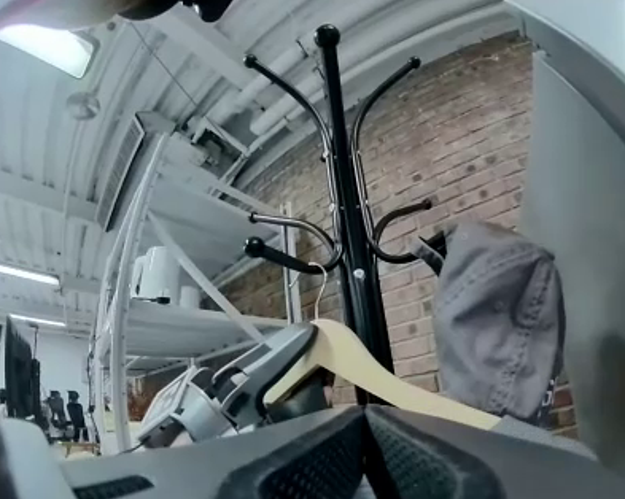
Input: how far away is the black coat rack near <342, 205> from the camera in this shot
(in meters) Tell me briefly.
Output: Somewhere near 0.324 m.
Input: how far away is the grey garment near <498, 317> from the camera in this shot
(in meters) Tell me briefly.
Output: Somewhere near 0.150 m.
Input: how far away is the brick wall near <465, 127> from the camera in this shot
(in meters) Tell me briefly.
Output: Somewhere near 0.771 m.
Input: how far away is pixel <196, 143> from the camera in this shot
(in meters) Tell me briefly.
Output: Somewhere near 1.464 m.
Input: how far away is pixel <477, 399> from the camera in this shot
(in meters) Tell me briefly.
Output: Somewhere near 0.130 m.
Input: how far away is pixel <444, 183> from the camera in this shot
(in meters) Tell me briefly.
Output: Somewhere near 0.759 m.
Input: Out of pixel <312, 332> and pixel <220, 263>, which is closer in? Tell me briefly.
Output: Pixel <312, 332> is nearer.
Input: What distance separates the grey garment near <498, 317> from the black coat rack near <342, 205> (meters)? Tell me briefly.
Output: My estimate is 0.232 m.
